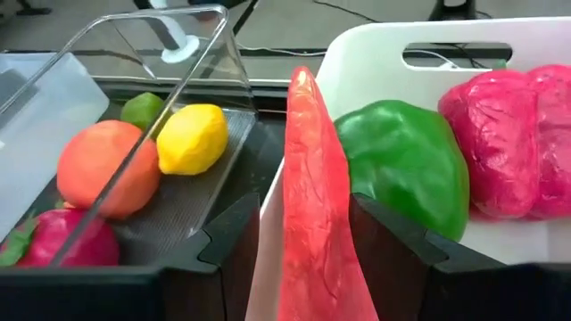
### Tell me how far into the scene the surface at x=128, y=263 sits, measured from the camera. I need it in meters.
0.231

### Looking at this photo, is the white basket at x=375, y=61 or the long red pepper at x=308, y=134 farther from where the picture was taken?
white basket

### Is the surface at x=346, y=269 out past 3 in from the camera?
Yes.

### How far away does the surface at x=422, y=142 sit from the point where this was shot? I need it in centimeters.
13.6

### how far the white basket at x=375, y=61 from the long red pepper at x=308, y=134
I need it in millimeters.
99

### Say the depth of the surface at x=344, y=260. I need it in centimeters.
11.2

